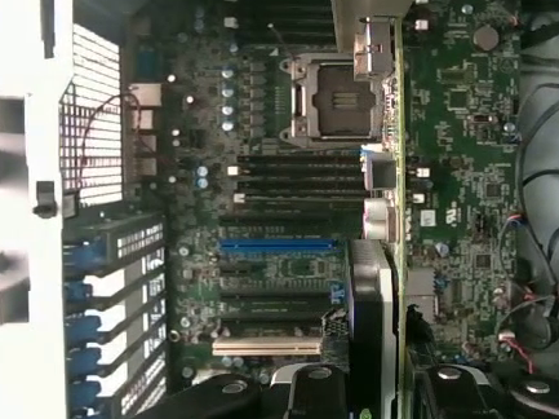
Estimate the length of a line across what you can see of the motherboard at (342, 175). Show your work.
Physical size ≈ 29.2 cm
Endpoints: (151, 189), (513, 163)
Apparent size = √((513 - 151)² + (189 - 163)²) = 363 px
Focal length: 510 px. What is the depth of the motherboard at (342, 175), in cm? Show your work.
Distance = focal length × physical size / apparent size = 510 × 29.2 / 363 = 41.0 cm
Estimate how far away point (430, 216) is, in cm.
41.6
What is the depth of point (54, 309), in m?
0.260
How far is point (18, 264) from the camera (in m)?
0.421
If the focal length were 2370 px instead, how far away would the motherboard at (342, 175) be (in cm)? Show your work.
Distance = focal length × physical size / apparent size = 2370 × 29.2 / 363 = 190.6 cm
